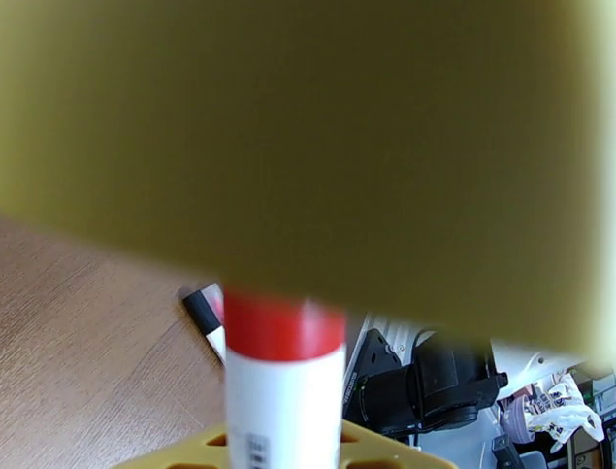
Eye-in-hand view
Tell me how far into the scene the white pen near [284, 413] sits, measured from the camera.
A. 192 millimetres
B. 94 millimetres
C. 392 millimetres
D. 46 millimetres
D. 46 millimetres
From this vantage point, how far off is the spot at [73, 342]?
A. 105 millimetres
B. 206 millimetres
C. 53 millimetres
B. 206 millimetres
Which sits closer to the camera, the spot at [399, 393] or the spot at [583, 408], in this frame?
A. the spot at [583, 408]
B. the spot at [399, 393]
B. the spot at [399, 393]
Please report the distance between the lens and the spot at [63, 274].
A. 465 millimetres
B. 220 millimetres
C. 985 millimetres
B. 220 millimetres
